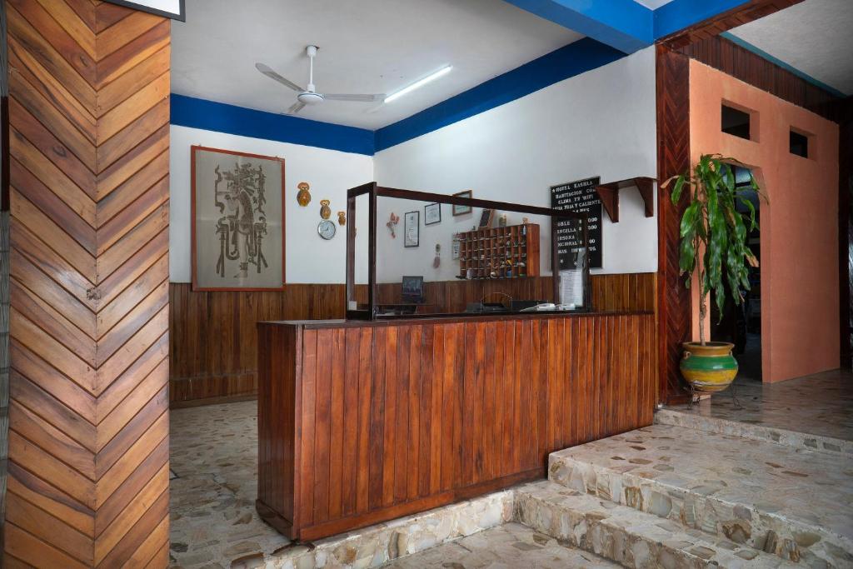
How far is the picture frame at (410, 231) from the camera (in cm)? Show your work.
Edges: (411, 211), (411, 247)
Actual size ≈ 23.2 cm
Size in pixels = 247 - 211 = 36 px
Focal length ≈ 550 px
Distance from the camera = focal length * actual size / size in pixels = 550 * 23.2 / 36 = 354.4 cm
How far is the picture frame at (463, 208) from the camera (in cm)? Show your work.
Edges: (462, 191), (462, 215)
Actual size ≈ 16.5 cm
Size in pixels = 215 - 191 = 24 px
Distance from the camera = focal length * actual size / size in pixels = 550 * 16.5 / 24 = 378.1 cm
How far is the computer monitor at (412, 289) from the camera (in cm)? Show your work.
Edges: (412, 276), (412, 303)
Actual size ≈ 15.8 cm
Size in pixels = 303 - 276 = 27 px
Distance from the camera = focal length * actual size / size in pixels = 550 * 15.8 / 27 = 321.9 cm
